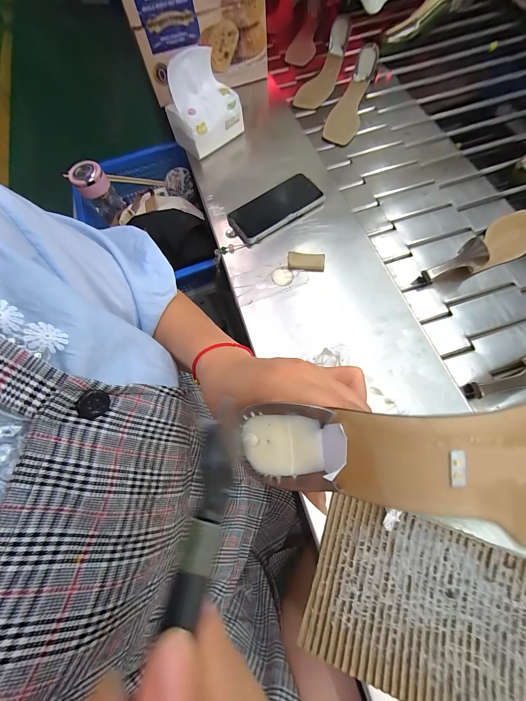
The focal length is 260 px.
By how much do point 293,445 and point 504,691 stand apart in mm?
363

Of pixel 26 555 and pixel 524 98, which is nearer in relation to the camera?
pixel 26 555

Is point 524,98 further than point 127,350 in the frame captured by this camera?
Yes

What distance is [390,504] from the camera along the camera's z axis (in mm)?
116

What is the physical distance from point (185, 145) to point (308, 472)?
2.131 ft

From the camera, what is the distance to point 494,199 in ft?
1.728

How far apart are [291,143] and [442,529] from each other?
68.9 centimetres

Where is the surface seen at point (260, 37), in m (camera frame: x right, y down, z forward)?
(-0.005, -0.675, 0.568)

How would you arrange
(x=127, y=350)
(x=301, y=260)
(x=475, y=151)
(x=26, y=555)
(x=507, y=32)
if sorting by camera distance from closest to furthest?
(x=26, y=555), (x=127, y=350), (x=301, y=260), (x=475, y=151), (x=507, y=32)

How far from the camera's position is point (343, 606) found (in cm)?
27.8

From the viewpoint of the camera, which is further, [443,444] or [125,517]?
[125,517]

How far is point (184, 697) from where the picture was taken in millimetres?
67

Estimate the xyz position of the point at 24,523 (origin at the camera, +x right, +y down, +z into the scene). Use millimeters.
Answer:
(-130, 94, 143)

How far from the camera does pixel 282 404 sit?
0.133m

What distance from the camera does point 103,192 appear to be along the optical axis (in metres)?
0.544

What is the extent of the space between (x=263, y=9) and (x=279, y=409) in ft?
2.711

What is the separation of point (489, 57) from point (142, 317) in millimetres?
1162

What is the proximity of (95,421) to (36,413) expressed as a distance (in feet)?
0.103

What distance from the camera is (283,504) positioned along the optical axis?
0.435 m

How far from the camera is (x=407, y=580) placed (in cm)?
28.5

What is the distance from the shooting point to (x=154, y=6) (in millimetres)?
477

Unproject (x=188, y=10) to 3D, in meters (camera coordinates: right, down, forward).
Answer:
(-0.139, -0.633, 0.491)

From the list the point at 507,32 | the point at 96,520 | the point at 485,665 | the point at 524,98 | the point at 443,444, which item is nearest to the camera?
the point at 443,444
